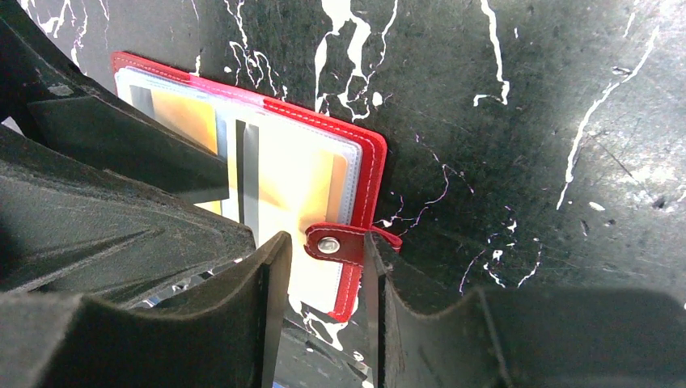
Aligning the TCP with the red cover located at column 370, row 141 requires a shift to the right.
Compared with the fingertips, the card holder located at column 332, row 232 sits off to the side by 3 mm right.
The forward distance from the fingertips along the gripper's pointing direction to the red cover is 20 mm.
